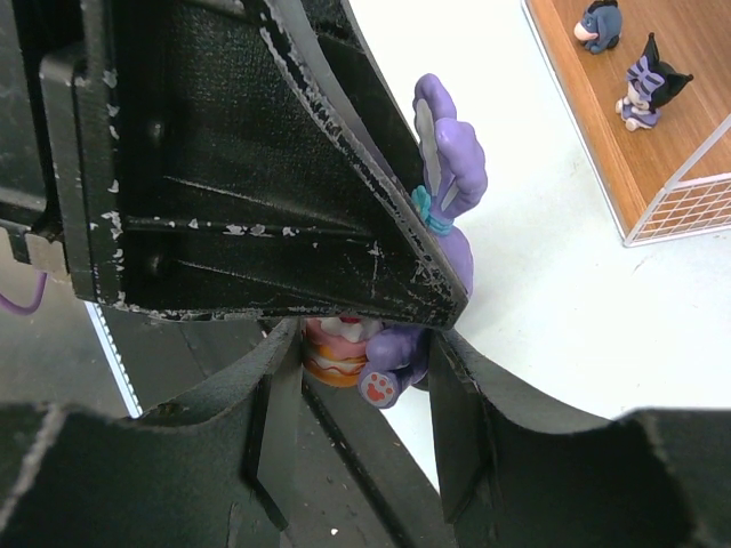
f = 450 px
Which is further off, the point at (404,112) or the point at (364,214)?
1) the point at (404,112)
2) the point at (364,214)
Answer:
1
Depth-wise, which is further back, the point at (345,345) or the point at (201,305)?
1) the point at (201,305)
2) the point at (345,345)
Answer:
2
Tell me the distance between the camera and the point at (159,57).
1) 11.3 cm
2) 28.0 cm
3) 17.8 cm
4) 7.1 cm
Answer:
4
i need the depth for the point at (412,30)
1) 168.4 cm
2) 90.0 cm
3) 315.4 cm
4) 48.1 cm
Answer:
4
